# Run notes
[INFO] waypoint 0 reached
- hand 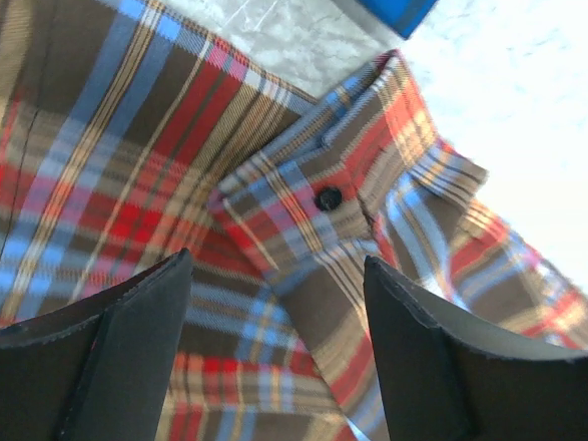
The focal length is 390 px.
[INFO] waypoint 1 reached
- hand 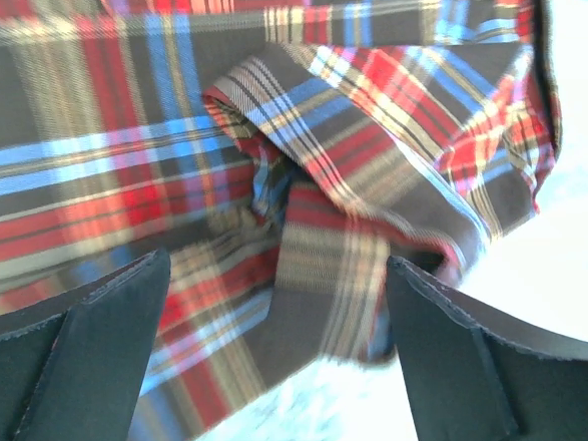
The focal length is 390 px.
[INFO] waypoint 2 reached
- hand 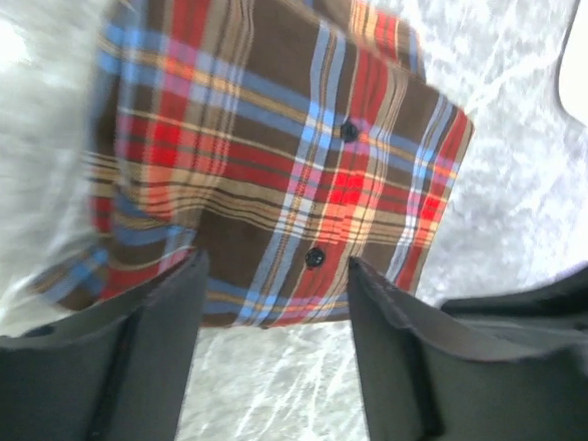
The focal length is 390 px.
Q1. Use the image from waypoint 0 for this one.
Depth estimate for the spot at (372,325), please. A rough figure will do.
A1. around 13 cm

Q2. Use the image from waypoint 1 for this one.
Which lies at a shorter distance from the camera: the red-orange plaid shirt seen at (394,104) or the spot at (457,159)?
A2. the red-orange plaid shirt seen at (394,104)

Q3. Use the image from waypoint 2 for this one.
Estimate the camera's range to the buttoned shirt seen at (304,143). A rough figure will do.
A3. around 24 cm

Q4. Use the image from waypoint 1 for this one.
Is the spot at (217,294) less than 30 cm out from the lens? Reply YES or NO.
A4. YES

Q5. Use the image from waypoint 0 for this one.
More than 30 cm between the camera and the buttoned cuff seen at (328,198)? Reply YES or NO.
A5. NO

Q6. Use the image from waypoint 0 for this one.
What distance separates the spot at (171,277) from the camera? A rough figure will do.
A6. around 13 cm

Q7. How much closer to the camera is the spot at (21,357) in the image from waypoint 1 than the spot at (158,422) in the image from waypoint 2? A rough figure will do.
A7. 3 cm

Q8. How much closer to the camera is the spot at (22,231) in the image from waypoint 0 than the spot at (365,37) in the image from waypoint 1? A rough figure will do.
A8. 9 cm

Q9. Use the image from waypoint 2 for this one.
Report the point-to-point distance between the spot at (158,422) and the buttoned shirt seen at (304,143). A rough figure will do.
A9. around 18 cm

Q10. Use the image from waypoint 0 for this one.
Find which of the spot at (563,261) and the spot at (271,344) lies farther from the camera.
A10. the spot at (563,261)

